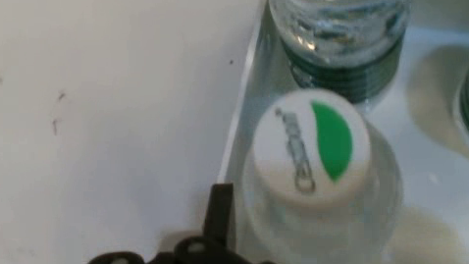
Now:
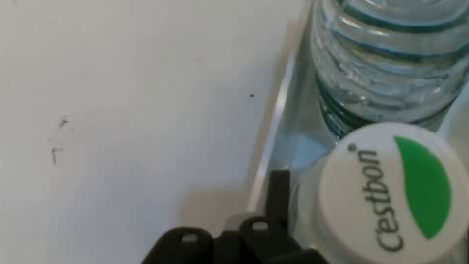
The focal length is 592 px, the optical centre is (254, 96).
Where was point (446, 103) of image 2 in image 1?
[387, 48]
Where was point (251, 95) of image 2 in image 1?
[231, 62]
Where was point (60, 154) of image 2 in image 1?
[60, 124]
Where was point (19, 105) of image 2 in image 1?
[20, 83]
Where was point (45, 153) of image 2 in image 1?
[46, 125]
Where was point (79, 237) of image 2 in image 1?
[81, 197]
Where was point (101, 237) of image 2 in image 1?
[101, 196]
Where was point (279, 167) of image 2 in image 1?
[254, 121]
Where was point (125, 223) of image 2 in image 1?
[121, 182]
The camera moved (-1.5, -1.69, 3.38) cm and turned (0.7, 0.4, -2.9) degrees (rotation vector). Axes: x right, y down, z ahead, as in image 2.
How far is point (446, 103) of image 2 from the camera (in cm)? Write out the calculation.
In image 1: (387, 48)
Lens distortion: small
Corrected for the turn = (387, 48) rotated by (-0.7, -0.4, 2.9) degrees = (385, 62)
Shift in x = 385 - 446 = -61 px
Pixels from centre = 385 - 254 = 131 px
Depth = (focal length × move right - pixels from centre × move ahead) / shift = (592 × (-1.5) - 131 × 3.38) / (-61) = (-888 - 442.78) / (-61) = -1330.78 / (-61) = 21.8 cm
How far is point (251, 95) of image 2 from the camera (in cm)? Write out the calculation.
In image 1: (231, 62)
Lens distortion: small
Corrected for the turn = (231, 62) rotated by (-0.7, -0.4, 2.9) degrees = (228, 68)
Shift in y = 68 - 95 = -27 px
Pixels from centre = 68 - 96 = -28 px
Depth = (focal length × move down - pixels from centre × move ahead) / shift = (592 × (-1.69) - (-28) × 3.38) / (-27) = (-1000.48 - (-94.64)) / (-27) = -905.84 / (-27) = 33.5 cm
